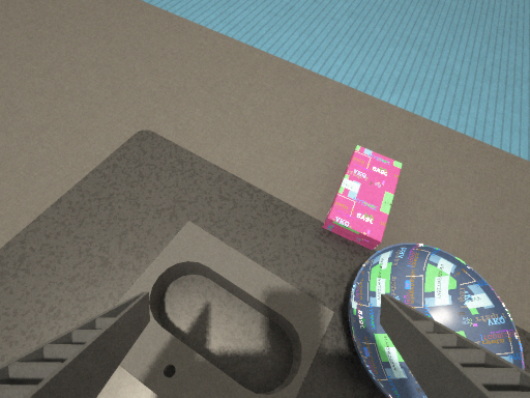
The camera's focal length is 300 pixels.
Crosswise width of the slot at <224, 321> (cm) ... 5
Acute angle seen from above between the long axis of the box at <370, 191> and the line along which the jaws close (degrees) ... 66
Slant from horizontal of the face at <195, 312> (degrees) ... 0
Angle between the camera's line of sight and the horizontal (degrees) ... 58
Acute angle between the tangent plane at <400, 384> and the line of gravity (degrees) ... 54
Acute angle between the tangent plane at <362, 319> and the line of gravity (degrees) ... 53
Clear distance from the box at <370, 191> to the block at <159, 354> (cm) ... 8
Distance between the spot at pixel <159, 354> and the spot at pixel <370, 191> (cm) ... 23
